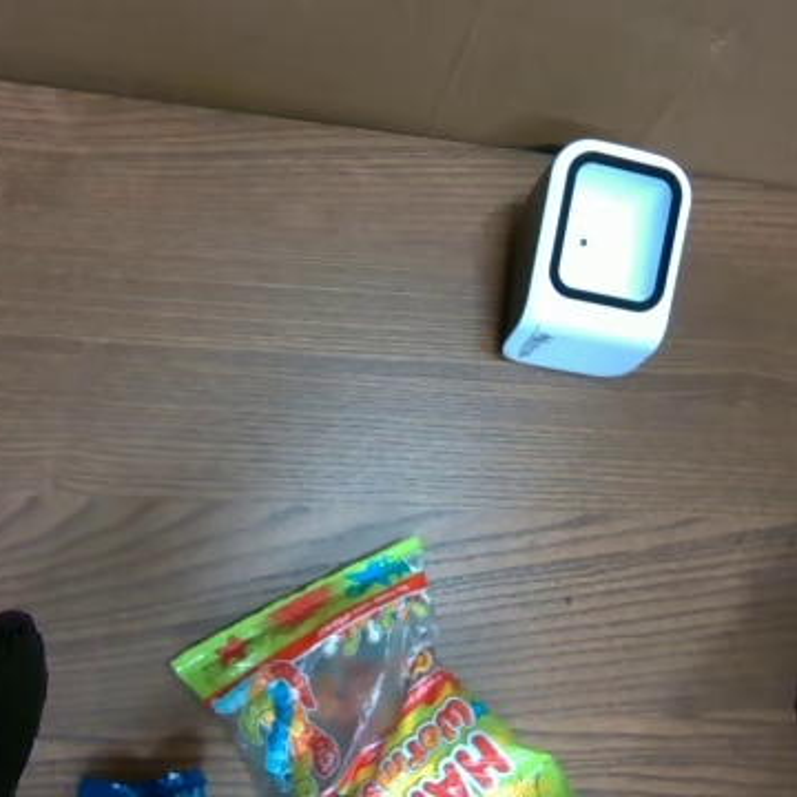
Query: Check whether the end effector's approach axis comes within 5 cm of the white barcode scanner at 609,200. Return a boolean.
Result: false
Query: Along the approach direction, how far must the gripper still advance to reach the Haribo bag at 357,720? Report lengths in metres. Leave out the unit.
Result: 0.182
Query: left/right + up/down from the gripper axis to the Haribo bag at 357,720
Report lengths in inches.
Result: 1.1 to the left / 9.1 down
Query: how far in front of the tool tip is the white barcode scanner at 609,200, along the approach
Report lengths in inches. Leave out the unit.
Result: 13.9
